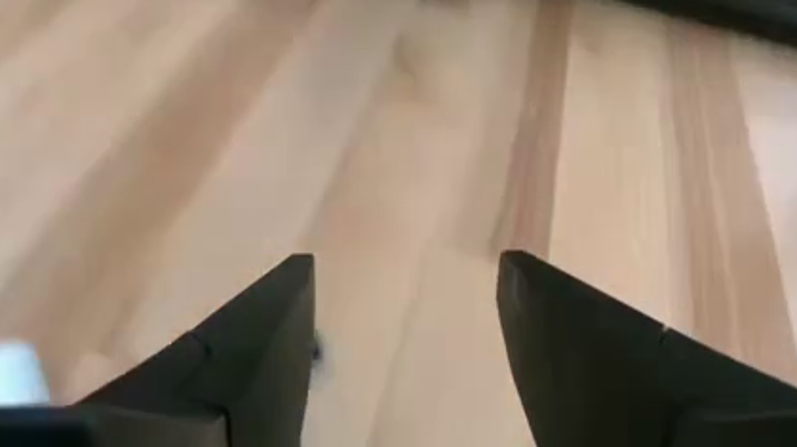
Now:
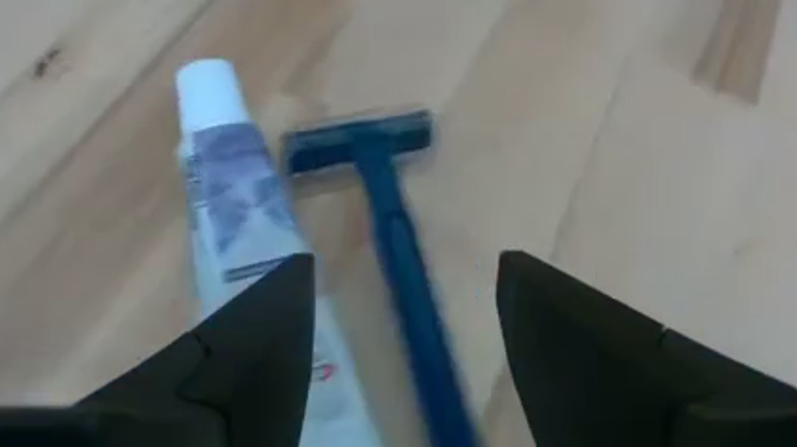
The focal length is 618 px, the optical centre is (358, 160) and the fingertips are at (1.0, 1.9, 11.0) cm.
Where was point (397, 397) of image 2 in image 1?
out of view
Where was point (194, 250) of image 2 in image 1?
out of view
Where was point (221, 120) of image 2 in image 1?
[20, 401]
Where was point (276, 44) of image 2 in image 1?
[85, 307]
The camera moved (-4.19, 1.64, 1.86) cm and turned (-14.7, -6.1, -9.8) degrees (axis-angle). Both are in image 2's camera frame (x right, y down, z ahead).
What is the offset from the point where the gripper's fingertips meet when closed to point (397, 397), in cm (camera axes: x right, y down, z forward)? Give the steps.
Match in image 1: out of view, so can't triangulate
Estimated depth ≈ 14.1 cm
Right of the camera = (x − centre x) × depth / focal length = (397 − 358) × 14.1 / 618 = 0.9 cm
Down from the camera = (y − centre y) × depth / focal length = (397 − 160) × 14.1 / 618 = 5.4 cm
From the fingertips = (right, down, depth) − fingertips = (0.9, 5.4, 14.1) − (1.0, 1.9, 11.0) = (-0.1, 3.5, 3.1) cm
Is that point where the fingertips would close? no
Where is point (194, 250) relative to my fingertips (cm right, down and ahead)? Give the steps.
Match in image 1: out of view, so can't triangulate
Estimated depth ≈ 14.0 cm
Right of the camera = (x − centre x) × depth / focal length = (194 − 358) × 14.0 / 618 = -3.7 cm
Down from the camera = (y − centre y) × depth / focal length = (250 − 160) × 14.0 / 618 = 2.0 cm
From the fingertips = (right, down, depth) − fingertips = (-3.7, 2.0, 14.0) − (1.0, 1.9, 11.0) = (-4.7, 0.1, 3.0) cm
Is that point where the fingertips would close? no
